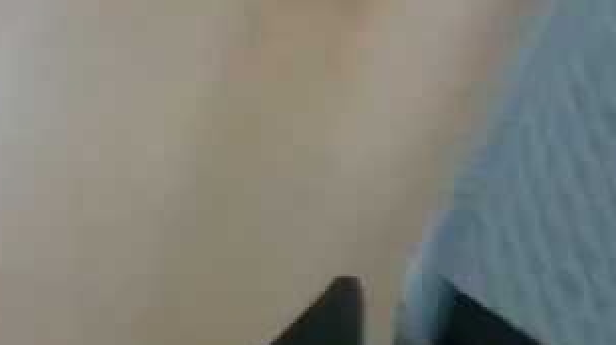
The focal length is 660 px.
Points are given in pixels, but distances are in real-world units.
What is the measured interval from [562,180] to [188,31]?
0.084 meters

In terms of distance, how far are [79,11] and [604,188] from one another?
0.118 meters

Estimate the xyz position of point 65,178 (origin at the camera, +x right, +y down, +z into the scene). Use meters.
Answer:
(-0.052, 0.001, 0.144)

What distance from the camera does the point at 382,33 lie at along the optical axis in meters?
0.140

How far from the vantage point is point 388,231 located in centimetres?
13.4

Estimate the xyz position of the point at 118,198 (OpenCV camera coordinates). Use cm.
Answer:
(-4.1, 0.6, 14.2)

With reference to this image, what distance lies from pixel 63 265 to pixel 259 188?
0.149ft

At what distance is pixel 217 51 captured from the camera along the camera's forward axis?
0.143 meters

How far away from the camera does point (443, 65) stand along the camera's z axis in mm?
137

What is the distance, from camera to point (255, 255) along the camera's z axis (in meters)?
0.137

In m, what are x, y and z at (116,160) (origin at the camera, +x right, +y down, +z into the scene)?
(-0.041, -0.003, 0.143)

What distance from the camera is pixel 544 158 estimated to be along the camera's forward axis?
127mm

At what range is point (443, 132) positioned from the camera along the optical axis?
5.33 inches

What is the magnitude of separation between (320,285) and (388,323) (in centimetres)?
1.6

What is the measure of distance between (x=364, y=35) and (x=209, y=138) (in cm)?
4.0

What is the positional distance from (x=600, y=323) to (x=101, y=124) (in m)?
0.110

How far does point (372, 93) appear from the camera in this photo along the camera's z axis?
138 millimetres

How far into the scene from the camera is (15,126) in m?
0.147
